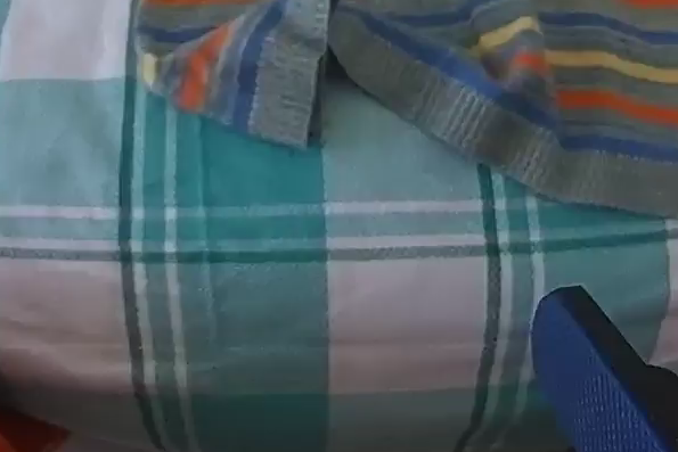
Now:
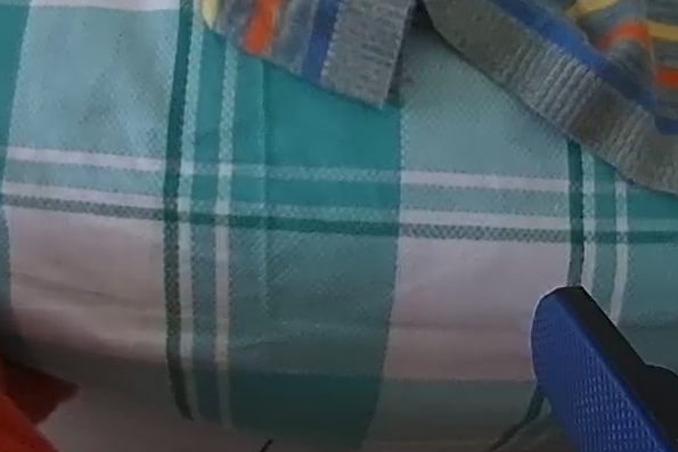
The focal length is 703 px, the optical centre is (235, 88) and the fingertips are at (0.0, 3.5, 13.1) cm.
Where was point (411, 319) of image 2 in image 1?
[348, 337]
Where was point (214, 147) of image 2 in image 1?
[160, 194]
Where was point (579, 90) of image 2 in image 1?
[480, 118]
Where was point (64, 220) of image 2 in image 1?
[33, 267]
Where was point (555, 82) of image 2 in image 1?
[458, 113]
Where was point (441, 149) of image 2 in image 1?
[360, 181]
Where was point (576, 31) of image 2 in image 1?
[476, 66]
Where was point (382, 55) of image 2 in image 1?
[299, 103]
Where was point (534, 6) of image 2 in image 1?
[437, 48]
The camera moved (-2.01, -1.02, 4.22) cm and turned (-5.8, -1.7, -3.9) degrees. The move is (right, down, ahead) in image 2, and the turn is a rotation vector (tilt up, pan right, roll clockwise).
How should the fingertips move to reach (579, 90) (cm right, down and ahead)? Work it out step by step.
Same point in image 1: (480, 118)
Lens distortion: too large to triangulate
Depth by eye ≈ 27.7 cm
Right of the camera ≈ 14.8 cm
Down from the camera ≈ 0.1 cm
From the fingertips = (right, down, depth) − fingertips = (14.8, 0.1, 27.7) − (0.0, 3.5, 13.1) = (14.8, -3.4, 14.6) cm
Between the fingers? no
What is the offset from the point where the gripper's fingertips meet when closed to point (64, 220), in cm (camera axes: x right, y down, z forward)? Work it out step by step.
Same point in image 1: (33, 267)
Lens distortion: too large to triangulate
Depth by eye ≈ 30.5 cm
Right of the camera ≈ -7.7 cm
Down from the camera ≈ 5.9 cm
From the fingertips = (right, down, depth) − fingertips = (-7.7, 5.9, 30.5) − (0.0, 3.5, 13.1) = (-7.7, 2.4, 17.4) cm
Between the fingers? no
